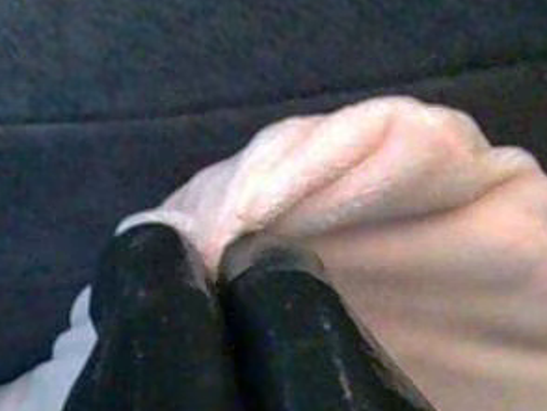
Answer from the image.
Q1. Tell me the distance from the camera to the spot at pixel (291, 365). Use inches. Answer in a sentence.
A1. The estimated depth of the spot at pixel (291, 365) from the camera is 2.6 in.

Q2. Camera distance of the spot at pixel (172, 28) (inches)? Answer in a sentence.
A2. Relative to the camera, the spot at pixel (172, 28) sits at a depth of 5.1 in.

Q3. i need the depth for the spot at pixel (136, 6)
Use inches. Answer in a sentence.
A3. The distance between the lens and the spot at pixel (136, 6) is 5.1 in.

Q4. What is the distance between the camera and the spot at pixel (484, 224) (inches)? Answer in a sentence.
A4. Seen from the camera, the spot at pixel (484, 224) lies at a depth of 4.7 in.

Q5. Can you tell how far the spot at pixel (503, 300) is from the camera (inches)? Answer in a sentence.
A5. The camera is separated from the spot at pixel (503, 300) by 4.7 in.

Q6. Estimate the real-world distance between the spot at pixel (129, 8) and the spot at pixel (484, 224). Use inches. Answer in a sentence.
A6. The 3D distance between the spot at pixel (129, 8) and the spot at pixel (484, 224) comes to 2.7 in.

